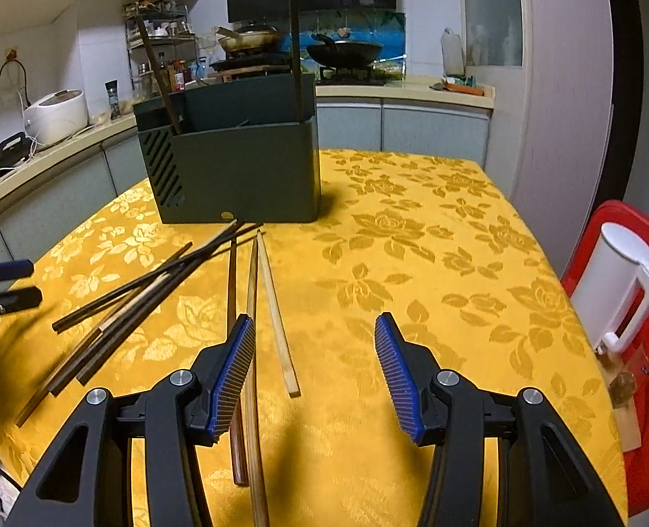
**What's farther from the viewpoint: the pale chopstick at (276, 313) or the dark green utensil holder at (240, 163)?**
the dark green utensil holder

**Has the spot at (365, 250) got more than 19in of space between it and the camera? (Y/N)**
N

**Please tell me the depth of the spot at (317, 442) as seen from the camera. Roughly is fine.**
approximately 14cm

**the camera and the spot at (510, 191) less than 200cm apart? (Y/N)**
Y

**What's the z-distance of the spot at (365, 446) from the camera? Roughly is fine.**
approximately 14cm

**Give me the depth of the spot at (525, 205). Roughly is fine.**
approximately 71cm

